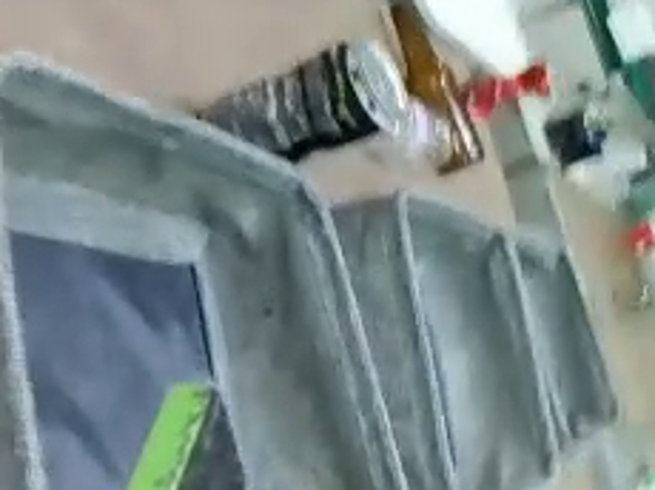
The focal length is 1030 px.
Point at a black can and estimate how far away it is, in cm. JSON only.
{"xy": [337, 98], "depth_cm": 60.7}
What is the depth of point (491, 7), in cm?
172.6
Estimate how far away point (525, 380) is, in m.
0.842
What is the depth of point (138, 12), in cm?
64.6
